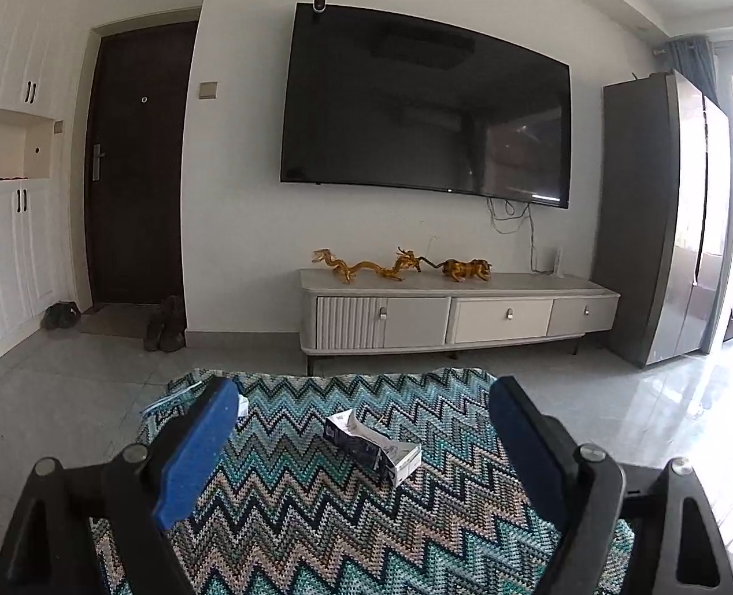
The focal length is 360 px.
How far are the surface at (288, 293) and the surface at (596, 310) from each other?
172cm
How far are the surface at (640, 359) and the surface at (436, 541) from each other?
202cm
How far are the surface at (107, 298) and the surface at (281, 509) from each other?
247cm
Is distance camera to the surface at (288, 293) smaller than 230cm? (yes/no)
yes
The surface at (640, 359) is how far from the camera?
161cm
